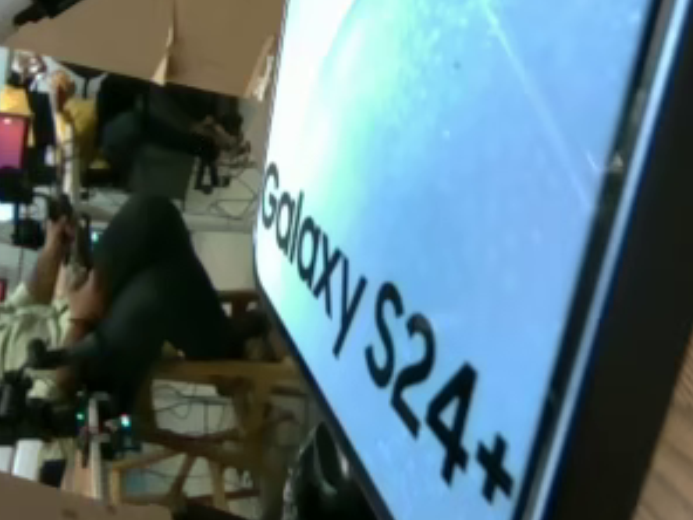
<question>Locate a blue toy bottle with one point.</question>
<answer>I don't see a blue toy bottle.</answer>
